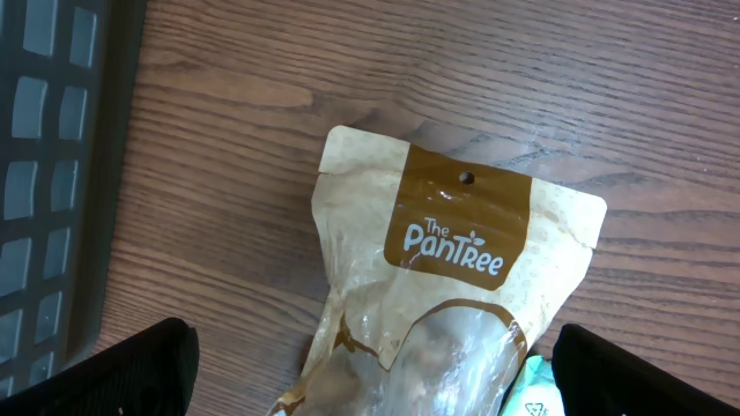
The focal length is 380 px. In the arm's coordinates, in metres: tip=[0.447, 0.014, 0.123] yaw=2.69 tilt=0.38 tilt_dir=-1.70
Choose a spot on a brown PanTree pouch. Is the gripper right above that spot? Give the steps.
Brown PanTree pouch: pixel (458, 238)
Spot straight below the gripper: (391, 262)
Gap right in the picture: about 0.032 m
Gap up in the picture: about 0.011 m
Picture right, in the arm's axes = (cos(yaw), sin(yaw)) = (cos(2.69), sin(2.69)) = (-0.900, 0.436)
Picture up, in the arm's axes = (-sin(yaw), cos(yaw)) = (-0.436, -0.900)
Move = gap right * picture right + gap up * picture up = 0.032 * (-0.900, 0.436) + 0.011 * (-0.436, -0.900) = (-0.034, 0.004) m
Goal = tip + move = (0.447, 0.014) + (-0.034, 0.004) = (0.413, 0.018) m
Length of the move = sqrt((-0.034)^2 + 0.004^2) = 0.034 m
Lined up (within 0.02 m)? 0.034 >= 0.02, so no
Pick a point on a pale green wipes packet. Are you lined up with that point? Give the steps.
Pale green wipes packet: pixel (533, 393)
Spot straight below the gripper: (391, 262)
Gap right in the picture: about 0.077 m
Gap up in the picture: about -0.076 m
Picture right, in the arm's axes = (cos(yaw), sin(yaw)) = (cos(2.69), sin(2.69)) = (-0.900, 0.436)
Picture up, in the arm's axes = (-sin(yaw), cos(yaw)) = (-0.436, -0.900)
Move = gap right * picture right + gap up * picture up = 0.077 * (-0.900, 0.436) + (-0.076) * (-0.436, -0.900) = (-0.036, 0.102) m
Goal = tip + move = (0.447, 0.014) + (-0.036, 0.102) = (0.411, 0.116) m
Length of the move = sqrt((-0.036)^2 + 0.102^2) = 0.108 m
Lined up (within 0.02 m)? 0.108 >= 0.02, so no
